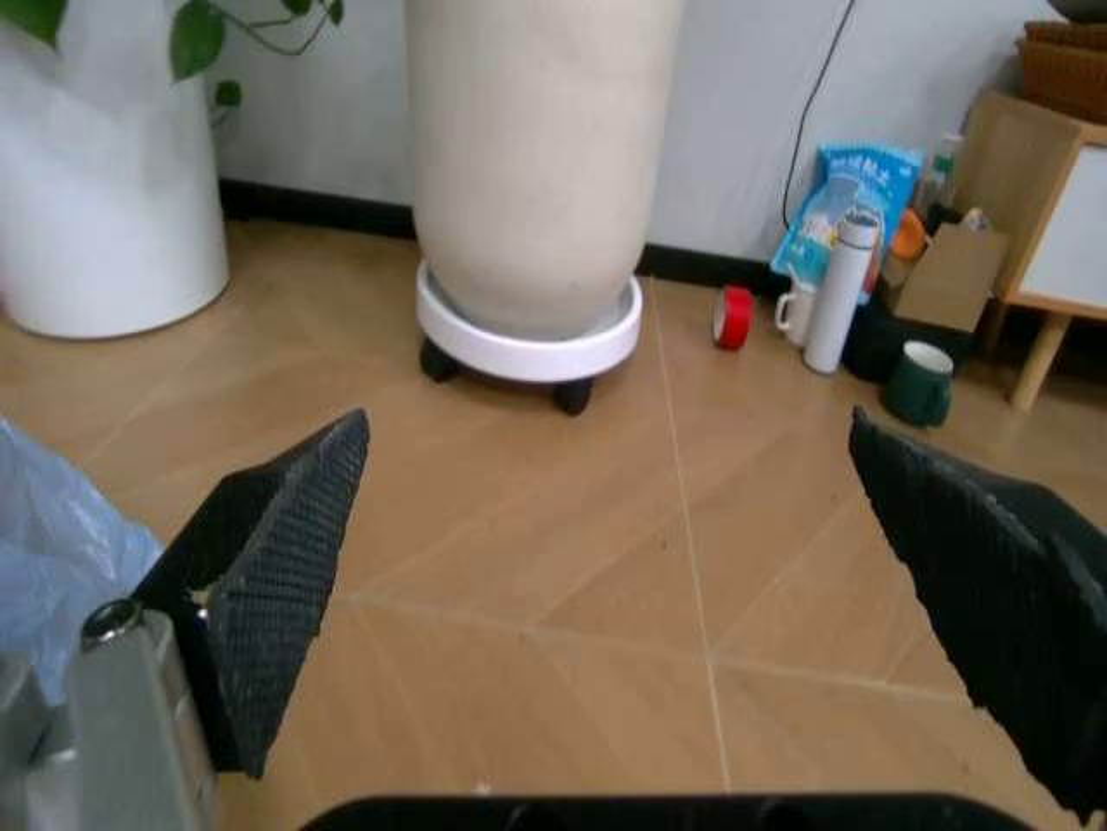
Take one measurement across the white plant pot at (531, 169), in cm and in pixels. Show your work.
Real size ≈ 35.4 cm
Opposite edges: (414, 169), (656, 169)
Size in pixels = 656 - 414 = 242 px
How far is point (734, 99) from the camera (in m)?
1.179
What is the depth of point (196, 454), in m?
0.773
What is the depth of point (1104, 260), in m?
0.932
